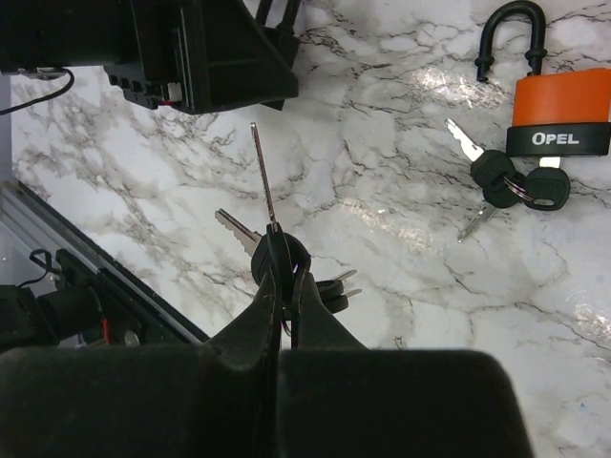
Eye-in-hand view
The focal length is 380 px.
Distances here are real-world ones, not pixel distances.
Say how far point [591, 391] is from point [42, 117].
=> 64.5 cm
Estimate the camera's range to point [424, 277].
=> 26.4 cm
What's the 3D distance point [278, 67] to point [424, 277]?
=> 17.1 cm
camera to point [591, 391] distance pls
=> 22.3 cm
